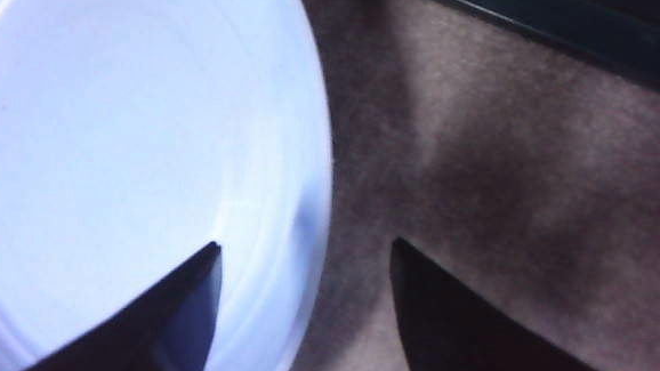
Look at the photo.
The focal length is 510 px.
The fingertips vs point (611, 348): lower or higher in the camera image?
higher
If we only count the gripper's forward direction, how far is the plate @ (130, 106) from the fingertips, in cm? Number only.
5.7
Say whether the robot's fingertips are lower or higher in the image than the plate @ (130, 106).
lower
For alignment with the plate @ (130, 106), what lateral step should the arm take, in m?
0.058 left
